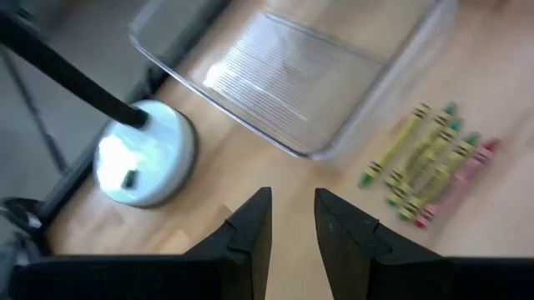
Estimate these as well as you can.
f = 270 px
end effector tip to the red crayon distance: 17.9 cm
